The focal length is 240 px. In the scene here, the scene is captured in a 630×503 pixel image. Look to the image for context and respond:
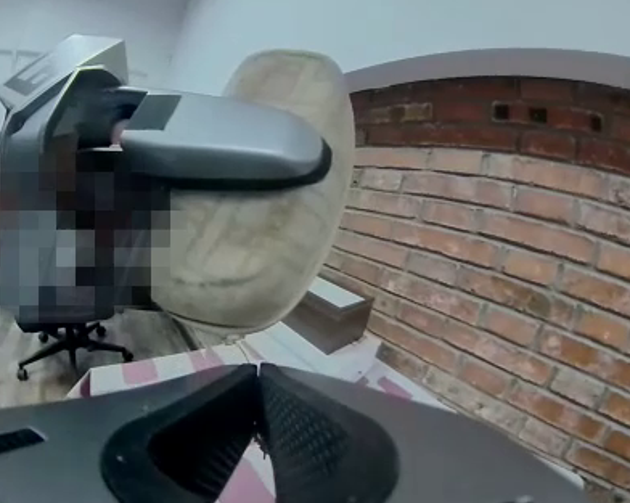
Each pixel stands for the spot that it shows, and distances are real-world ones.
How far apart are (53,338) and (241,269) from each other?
5.964ft

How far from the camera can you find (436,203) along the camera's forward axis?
0.53 m

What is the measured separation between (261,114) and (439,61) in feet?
1.67

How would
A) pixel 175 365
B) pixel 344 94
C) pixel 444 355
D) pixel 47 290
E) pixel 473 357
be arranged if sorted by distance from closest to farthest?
pixel 47 290 → pixel 344 94 → pixel 175 365 → pixel 473 357 → pixel 444 355

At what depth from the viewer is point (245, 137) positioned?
0.10 metres

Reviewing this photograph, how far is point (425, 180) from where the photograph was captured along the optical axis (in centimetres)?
54.4

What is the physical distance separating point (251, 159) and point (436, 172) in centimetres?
54.5

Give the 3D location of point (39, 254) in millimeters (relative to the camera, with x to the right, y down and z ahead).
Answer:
(-130, 2, 71)

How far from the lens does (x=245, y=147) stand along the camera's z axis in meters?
0.09

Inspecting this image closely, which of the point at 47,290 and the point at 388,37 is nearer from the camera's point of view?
the point at 47,290

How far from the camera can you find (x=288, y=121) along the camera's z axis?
10.1 centimetres

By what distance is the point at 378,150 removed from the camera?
621 mm

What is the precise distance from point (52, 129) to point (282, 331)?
475 millimetres

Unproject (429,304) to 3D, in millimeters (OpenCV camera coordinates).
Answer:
(260, 117, 534)

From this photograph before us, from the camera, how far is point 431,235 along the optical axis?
53.6 centimetres

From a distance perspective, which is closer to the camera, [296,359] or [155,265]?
[155,265]

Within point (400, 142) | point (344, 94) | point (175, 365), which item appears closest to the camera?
point (344, 94)

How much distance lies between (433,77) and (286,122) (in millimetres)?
564

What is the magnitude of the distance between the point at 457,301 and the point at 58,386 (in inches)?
69.69

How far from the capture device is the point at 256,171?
100mm

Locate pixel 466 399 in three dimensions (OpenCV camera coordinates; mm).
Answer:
(340, 314, 458)

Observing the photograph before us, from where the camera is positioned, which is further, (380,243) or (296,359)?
(380,243)

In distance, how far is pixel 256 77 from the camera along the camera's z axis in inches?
4.72
